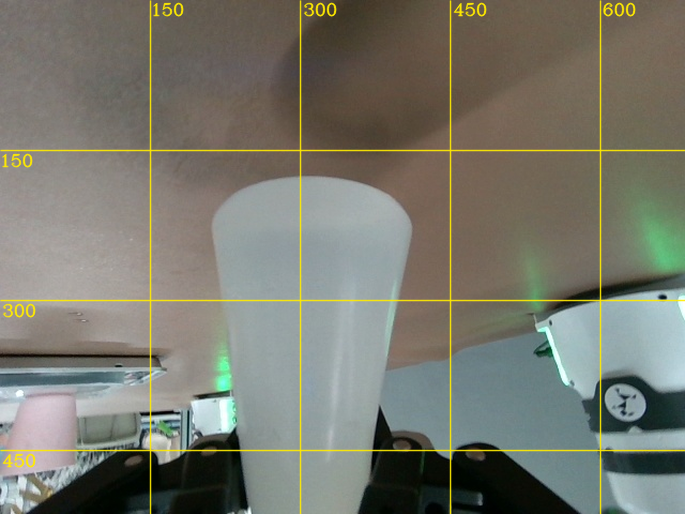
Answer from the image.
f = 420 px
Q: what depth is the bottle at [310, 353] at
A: 12.1 centimeters
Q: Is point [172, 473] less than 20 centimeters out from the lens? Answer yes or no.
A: yes
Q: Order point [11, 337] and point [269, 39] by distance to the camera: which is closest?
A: point [269, 39]
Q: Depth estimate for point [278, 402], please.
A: 12.2 centimeters
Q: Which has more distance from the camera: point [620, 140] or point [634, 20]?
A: point [620, 140]
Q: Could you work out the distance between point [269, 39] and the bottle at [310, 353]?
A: 9.4 centimeters
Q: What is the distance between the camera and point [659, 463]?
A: 41.1 centimeters
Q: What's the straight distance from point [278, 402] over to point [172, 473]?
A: 3.3 centimeters
